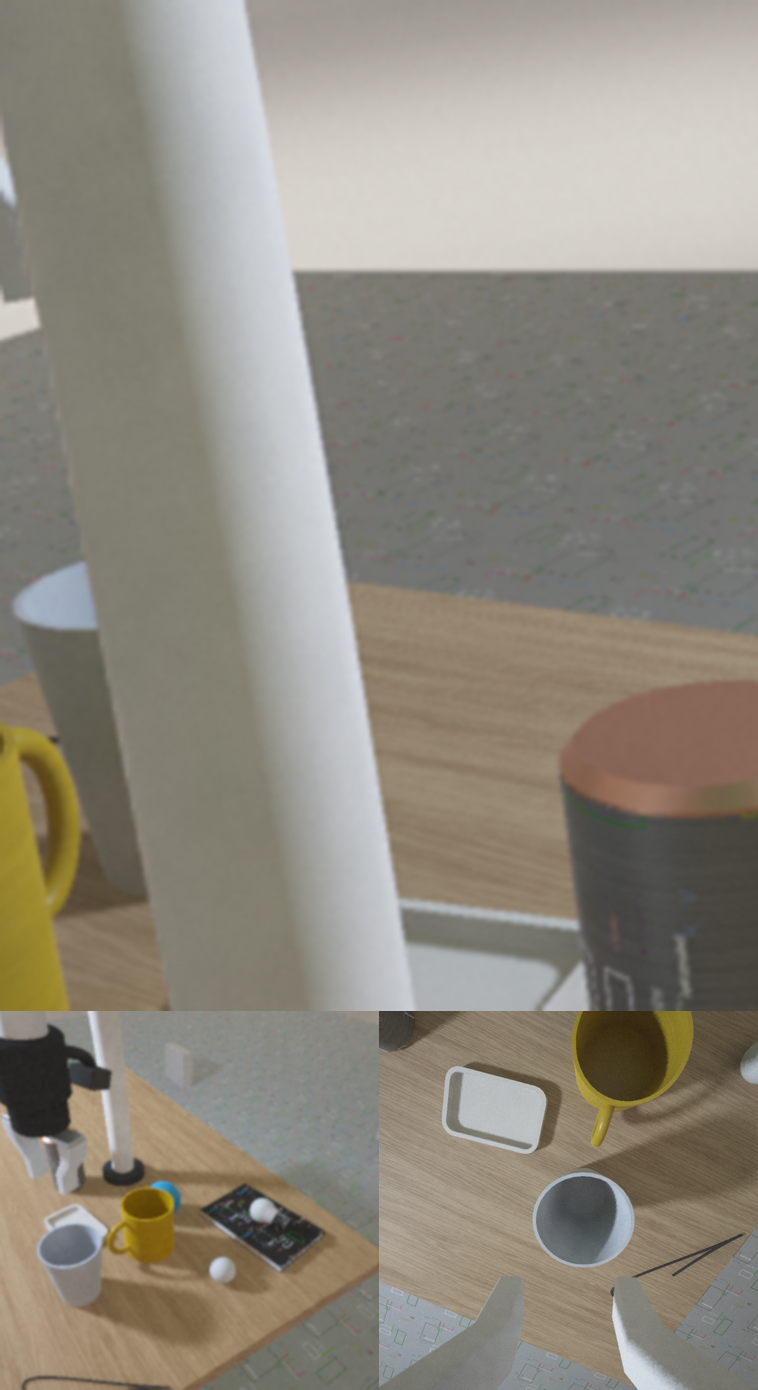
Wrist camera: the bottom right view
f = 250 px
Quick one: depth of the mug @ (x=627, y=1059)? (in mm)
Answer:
approximately 257 mm
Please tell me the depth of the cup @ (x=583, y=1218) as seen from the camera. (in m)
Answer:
approximately 0.297 m
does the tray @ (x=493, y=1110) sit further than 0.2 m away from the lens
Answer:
yes
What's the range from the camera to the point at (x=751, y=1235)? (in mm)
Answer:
approximately 1086 mm
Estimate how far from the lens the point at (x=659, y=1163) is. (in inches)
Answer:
approximately 11.4 in
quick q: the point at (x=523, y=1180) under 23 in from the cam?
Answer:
yes
